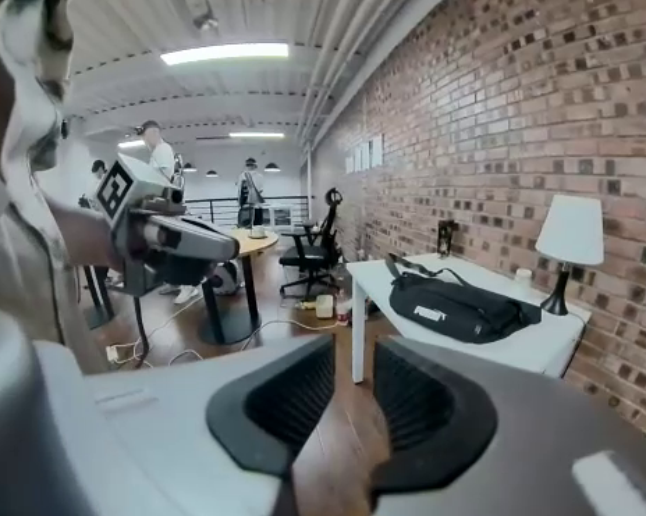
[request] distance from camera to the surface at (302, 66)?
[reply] roughly 2.23 metres
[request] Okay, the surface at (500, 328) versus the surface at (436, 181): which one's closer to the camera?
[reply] the surface at (500, 328)
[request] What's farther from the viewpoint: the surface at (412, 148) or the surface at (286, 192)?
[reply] the surface at (286, 192)
